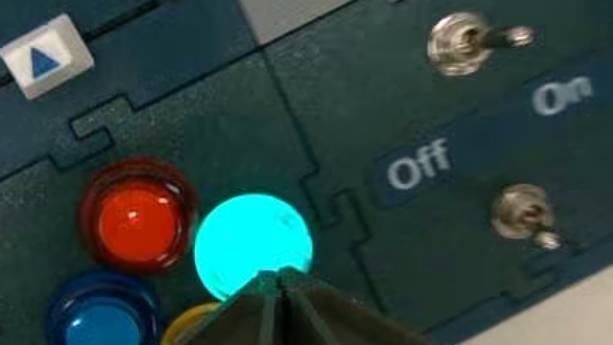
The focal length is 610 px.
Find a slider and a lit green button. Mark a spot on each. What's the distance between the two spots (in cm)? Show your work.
Slider: at (47, 62), depth ≈ 14.1 cm
Lit green button: at (252, 245), depth ≈ 16.8 cm
Offset across the image ≈ 6.5 cm
Depth offset = 16.8 - 14.1 = 2.7 cm
Distance = √(offset across the image² + depth offset²) = √(6.5² + 2.7²) = 7.0 cm
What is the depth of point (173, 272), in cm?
17.4
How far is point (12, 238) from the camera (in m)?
0.165
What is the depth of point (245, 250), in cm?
16.8
